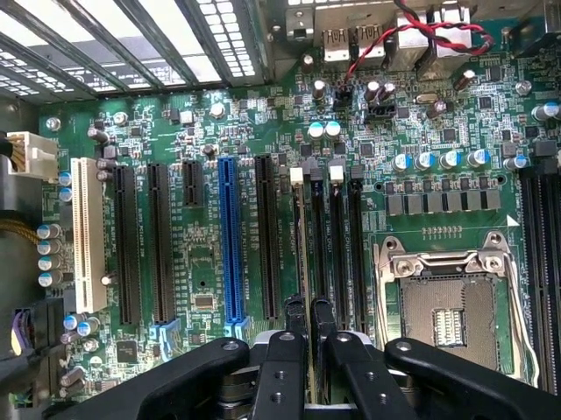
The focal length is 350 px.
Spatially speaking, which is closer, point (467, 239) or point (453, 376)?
point (453, 376)

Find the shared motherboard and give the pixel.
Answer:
(206, 263)

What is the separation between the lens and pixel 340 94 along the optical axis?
0.178 meters

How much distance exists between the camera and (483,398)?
0.260ft

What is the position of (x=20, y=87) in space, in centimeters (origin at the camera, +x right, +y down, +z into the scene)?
(-14.0, -6.8, 18.4)

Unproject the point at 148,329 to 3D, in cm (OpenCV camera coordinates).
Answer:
(-7.6, 6.7, 19.9)

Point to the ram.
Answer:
(304, 237)

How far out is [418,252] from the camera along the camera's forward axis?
0.616 ft

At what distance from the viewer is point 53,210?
0.668 feet

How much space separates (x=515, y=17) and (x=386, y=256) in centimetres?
14.1

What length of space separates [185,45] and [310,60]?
0.218 feet

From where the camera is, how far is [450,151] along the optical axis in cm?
18.2

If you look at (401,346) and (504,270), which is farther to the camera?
(504,270)

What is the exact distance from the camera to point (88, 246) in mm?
186

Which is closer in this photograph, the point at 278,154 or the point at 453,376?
the point at 453,376

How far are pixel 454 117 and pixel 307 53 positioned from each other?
89 mm

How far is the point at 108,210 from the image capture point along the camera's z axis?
0.201m

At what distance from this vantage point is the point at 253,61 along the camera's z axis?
0.169m

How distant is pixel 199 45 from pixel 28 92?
109 mm
